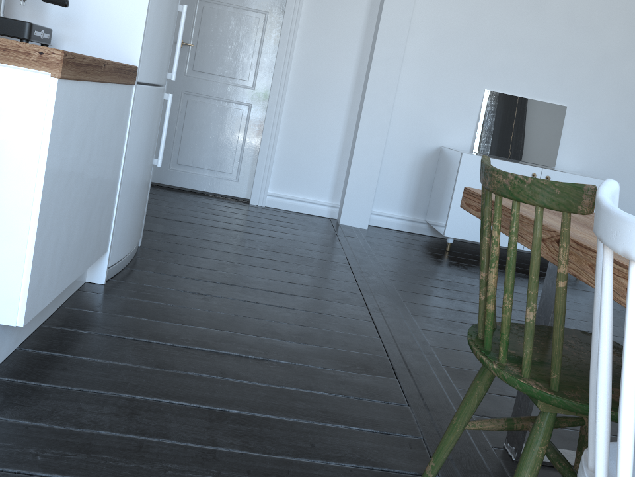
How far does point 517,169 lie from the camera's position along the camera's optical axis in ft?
13.5

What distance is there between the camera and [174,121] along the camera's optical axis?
14.7 ft

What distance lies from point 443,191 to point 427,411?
2.72m

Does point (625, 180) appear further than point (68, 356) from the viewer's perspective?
Yes

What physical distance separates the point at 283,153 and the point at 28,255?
3115mm

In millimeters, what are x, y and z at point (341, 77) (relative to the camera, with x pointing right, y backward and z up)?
(185, -4424, 1252)

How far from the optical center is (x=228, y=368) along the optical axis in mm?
1905

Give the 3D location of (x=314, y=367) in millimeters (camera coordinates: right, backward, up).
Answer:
(-11, -2027, -431)

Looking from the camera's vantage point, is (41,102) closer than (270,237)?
Yes

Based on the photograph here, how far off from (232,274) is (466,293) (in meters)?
1.34

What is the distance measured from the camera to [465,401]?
141 centimetres

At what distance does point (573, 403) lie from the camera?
1064 millimetres

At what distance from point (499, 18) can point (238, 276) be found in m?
3.06

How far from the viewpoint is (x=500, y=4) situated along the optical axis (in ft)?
14.3

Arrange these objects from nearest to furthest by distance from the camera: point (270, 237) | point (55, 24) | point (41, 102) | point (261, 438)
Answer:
point (41, 102) < point (261, 438) < point (55, 24) < point (270, 237)

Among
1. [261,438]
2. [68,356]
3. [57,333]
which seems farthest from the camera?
[57,333]

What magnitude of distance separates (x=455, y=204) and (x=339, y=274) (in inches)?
54.4

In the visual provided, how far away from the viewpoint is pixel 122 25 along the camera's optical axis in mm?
2143

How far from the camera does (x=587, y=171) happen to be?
474 centimetres

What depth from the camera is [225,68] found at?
440 centimetres

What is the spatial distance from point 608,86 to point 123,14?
3.96 metres

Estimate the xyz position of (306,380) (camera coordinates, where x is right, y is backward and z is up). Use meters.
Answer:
(-0.03, -1.93, -0.45)

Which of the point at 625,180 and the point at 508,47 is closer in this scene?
the point at 508,47
